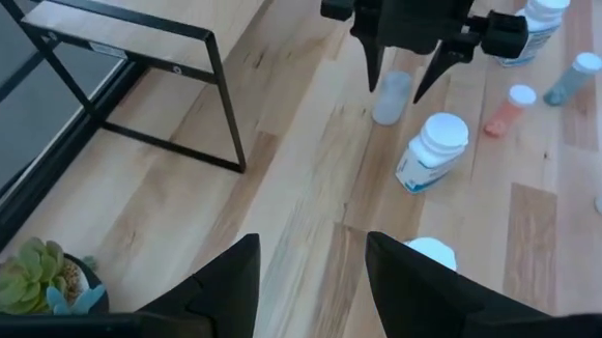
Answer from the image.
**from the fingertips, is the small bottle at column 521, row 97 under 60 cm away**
yes

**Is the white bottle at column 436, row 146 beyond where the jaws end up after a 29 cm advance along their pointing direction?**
no

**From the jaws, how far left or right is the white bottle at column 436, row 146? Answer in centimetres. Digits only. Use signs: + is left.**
-13.0

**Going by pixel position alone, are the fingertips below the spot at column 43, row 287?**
no

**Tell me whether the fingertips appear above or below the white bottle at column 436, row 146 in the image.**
below

